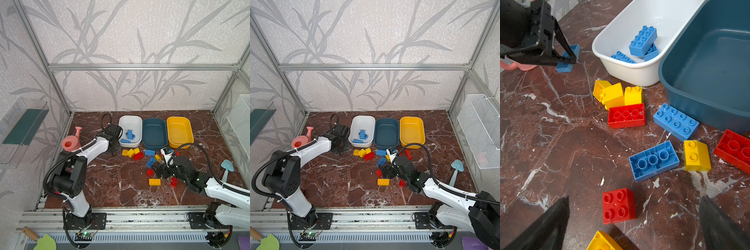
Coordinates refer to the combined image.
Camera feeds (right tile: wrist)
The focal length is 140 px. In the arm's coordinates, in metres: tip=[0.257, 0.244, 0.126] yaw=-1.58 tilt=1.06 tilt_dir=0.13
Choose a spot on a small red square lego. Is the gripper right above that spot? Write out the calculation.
Small red square lego: at (619, 205)
Going straight down, the gripper lands at: (654, 214)
Gap right in the image ≈ -0.035 m
Gap up in the image ≈ 0.007 m
Image right, in the arm's axes = (cos(yaw), sin(yaw)) = (cos(-1.58), sin(-1.58)) = (-0.009, -1.000)
Image up, in the arm's axes = (-sin(yaw), cos(yaw)) = (1.000, -0.009)
Move = gap right × image right + gap up × image up = -0.035 × (-0.009, -1.000) + 0.007 × (1.000, -0.009) = (0.007, 0.035) m
Target = tip + move = (0.257, 0.244) + (0.007, 0.035) = (0.264, 0.279) m
Length of the move = √(0.007² + 0.035²) = 0.036 m
Lined up (within 0.02 m)? 0.036 ≥ 0.02, so no
